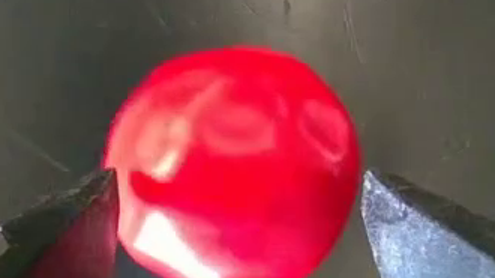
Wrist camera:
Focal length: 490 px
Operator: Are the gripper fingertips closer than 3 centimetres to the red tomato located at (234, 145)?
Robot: Yes.
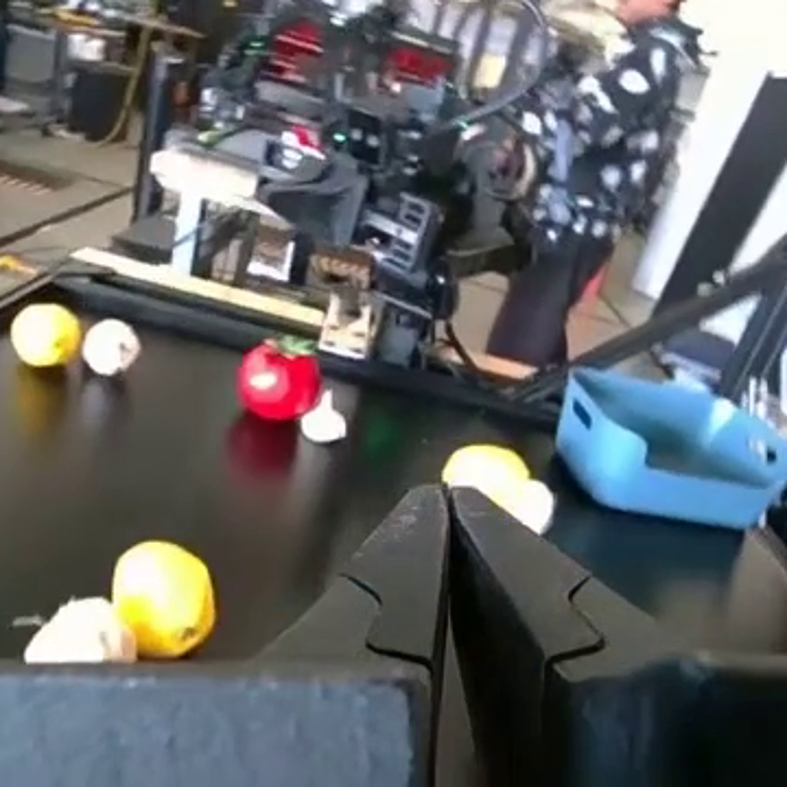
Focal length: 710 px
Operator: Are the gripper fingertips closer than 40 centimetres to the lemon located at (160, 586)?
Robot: Yes.
